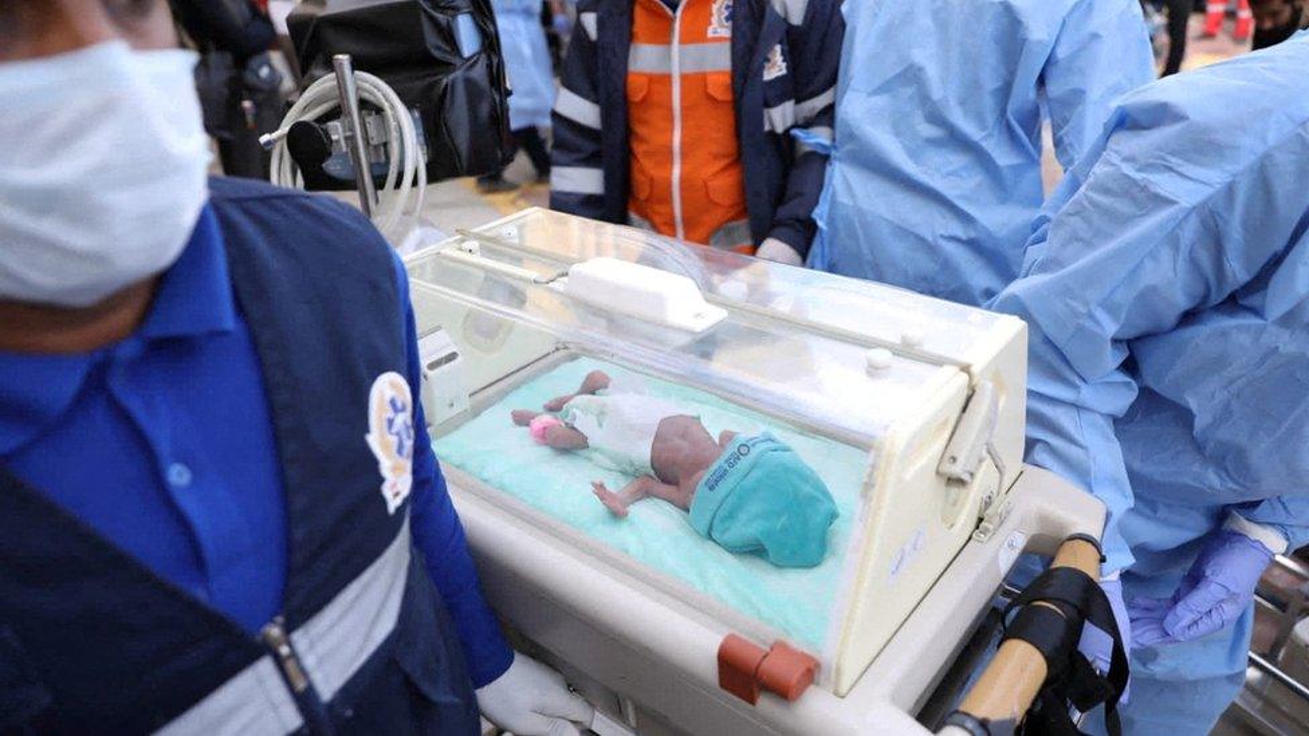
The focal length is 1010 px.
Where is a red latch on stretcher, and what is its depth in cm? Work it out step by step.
Position in the image: (763, 669)
Edges: (718, 664), (816, 676)
Size in the image = sqrt((816 - 718)^2 + (676 - 664)^2) = 99 px
Physical size: about 9.1 cm
Distance from the camera = focal length * physical size / size in the image = 1010 * 9.1 / 99 = 92.8 cm
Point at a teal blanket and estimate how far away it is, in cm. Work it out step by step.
Position in the image: (663, 519)
Edges: (462, 426), (840, 567)
Size in the image = sqrt((840 - 462)^2 + (567 - 426)^2) = 403 px
Physical size: about 48.5 cm
Distance from the camera = focal length * physical size / size in the image = 1010 * 48.5 / 403 = 121.6 cm
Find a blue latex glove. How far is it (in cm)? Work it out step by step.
Position in the image: (1205, 593)
Edges: (1136, 645), (1266, 546)
Size in the image = sqrt((1266 - 1136)^2 + (645 - 546)^2) = 163 px
Physical size: about 21.6 cm
Distance from the camera = focal length * physical size / size in the image = 1010 * 21.6 / 163 = 133.8 cm
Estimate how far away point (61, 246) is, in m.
0.656
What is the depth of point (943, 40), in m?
1.582
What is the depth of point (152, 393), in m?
0.731
